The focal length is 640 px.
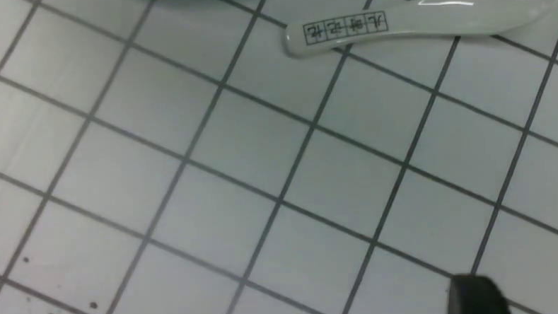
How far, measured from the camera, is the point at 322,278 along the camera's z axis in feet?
0.963

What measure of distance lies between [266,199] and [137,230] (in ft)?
0.195

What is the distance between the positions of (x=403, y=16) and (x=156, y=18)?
12.0cm

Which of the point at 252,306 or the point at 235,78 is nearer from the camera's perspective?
the point at 252,306

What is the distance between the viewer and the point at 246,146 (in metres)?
0.306

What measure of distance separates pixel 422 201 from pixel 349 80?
69 mm

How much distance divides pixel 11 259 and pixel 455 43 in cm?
23.0

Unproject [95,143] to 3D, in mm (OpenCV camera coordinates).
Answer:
(-84, -6, 306)

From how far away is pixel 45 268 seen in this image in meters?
0.296

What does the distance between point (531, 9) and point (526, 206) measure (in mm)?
94

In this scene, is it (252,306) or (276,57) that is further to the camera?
(276,57)

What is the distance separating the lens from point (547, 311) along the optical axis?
0.290 m

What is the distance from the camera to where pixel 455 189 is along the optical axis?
301 millimetres

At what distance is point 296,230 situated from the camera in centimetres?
29.8

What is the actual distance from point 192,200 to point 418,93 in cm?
12.0

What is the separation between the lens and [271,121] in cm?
30.8

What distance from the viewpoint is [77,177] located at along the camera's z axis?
0.303m

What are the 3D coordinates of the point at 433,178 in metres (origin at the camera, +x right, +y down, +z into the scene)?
(0.074, 0.010, 0.302)

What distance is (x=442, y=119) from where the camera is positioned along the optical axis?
1.011ft

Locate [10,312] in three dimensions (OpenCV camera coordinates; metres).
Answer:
(-0.116, 0.068, 0.292)

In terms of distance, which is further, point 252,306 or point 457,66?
point 457,66
